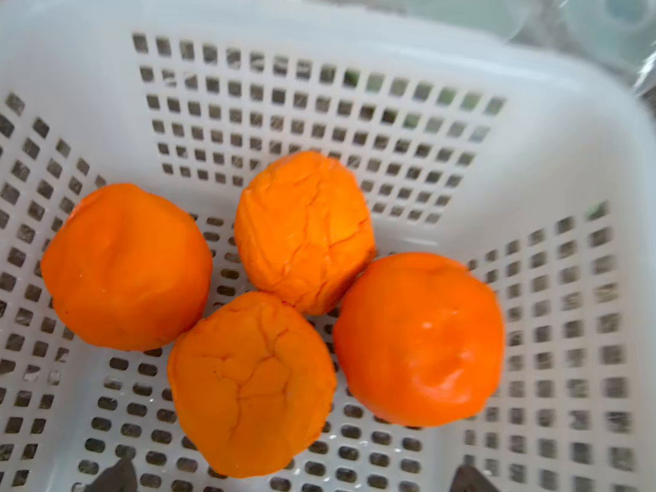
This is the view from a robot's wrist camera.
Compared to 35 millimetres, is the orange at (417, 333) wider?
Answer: Yes
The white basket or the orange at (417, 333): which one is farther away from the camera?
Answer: The white basket
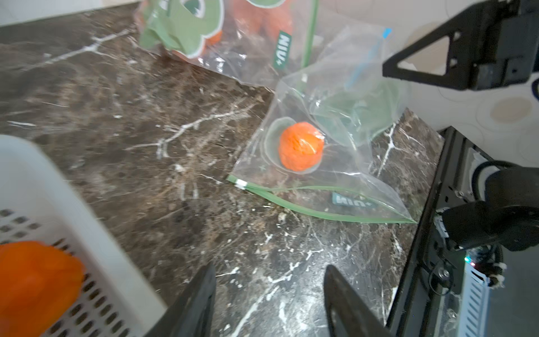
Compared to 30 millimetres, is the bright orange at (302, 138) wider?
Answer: Yes
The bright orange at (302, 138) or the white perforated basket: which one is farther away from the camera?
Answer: The bright orange
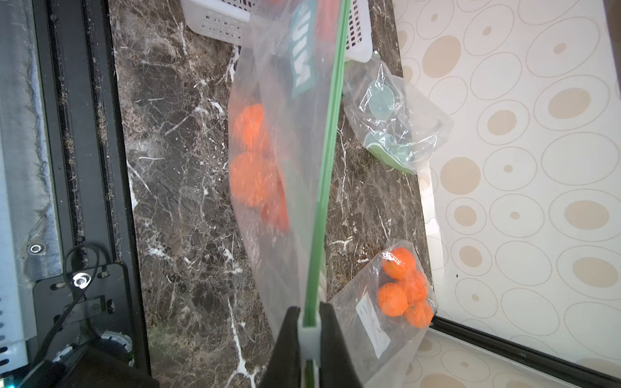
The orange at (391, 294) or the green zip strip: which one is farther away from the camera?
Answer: The orange
